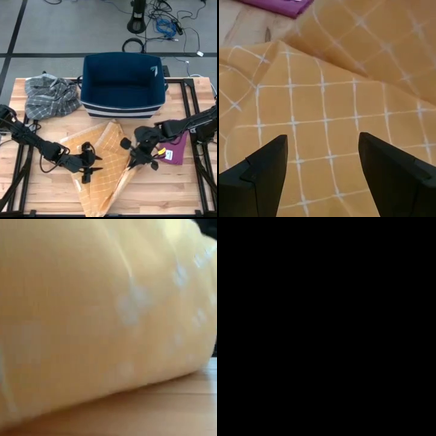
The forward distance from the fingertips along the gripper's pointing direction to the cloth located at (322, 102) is twelve centimetres.
